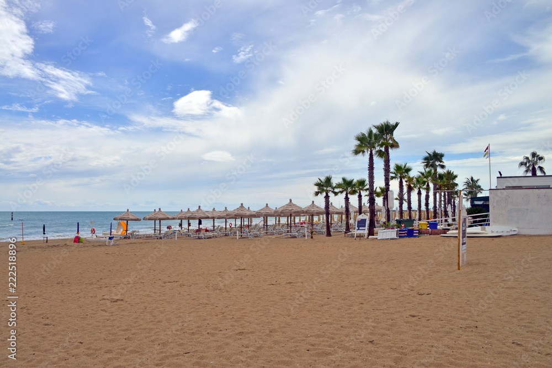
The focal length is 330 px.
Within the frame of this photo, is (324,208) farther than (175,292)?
Yes

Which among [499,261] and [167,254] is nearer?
[499,261]

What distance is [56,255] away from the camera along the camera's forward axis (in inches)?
561

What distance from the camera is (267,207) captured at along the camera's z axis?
92.6ft

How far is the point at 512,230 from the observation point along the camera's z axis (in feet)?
50.6

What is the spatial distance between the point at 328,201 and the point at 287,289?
16.0 meters

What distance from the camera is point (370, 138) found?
72.6 feet

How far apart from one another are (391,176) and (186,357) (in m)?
26.3

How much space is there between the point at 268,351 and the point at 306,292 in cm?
285

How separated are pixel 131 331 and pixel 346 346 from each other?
306cm

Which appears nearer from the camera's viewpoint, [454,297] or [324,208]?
[454,297]

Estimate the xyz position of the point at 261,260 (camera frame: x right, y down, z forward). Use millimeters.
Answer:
(-511, 2663, 11570)

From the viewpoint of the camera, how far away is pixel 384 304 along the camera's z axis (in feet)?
18.6

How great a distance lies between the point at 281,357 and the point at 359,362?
88 cm

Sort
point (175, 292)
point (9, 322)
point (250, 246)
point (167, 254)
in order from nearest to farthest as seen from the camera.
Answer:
point (9, 322), point (175, 292), point (167, 254), point (250, 246)

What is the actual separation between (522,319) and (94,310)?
6847 mm

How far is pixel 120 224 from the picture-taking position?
2661 cm

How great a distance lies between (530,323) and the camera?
179 inches

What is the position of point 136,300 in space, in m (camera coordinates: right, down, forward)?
(-2.76, 2.30, 6.54)

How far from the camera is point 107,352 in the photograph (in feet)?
13.5

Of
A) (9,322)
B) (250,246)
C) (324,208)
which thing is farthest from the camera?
(324,208)

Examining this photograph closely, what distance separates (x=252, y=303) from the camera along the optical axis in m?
6.08

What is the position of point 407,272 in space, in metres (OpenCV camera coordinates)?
(3.28, 2.21, 8.24)
